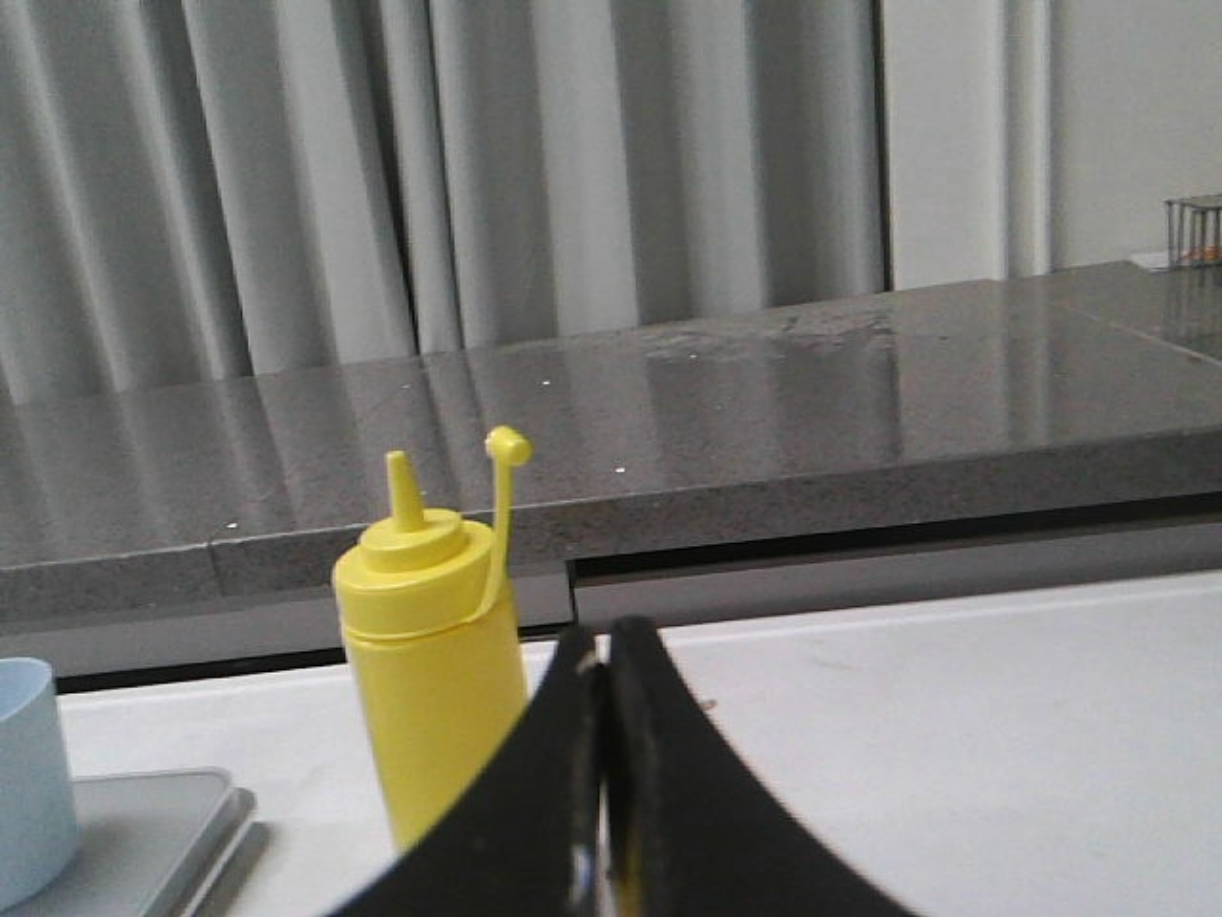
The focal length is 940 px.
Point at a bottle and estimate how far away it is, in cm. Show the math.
Pixel: (422, 583)
Edge pixels: (343, 636), (515, 639)
Size in pixels = √((515 - 343)² + (639 - 636)²) = 172 px
Actual size ≈ 6.1 cm
Distance from the camera = focal length × actual size / size in pixels = 940 × 6.1 / 172 = 33.3 cm
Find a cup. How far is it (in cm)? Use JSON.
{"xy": [35, 784], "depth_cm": 37.9}
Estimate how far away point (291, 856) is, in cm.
44.7
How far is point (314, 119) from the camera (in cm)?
111.9
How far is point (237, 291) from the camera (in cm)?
120.2
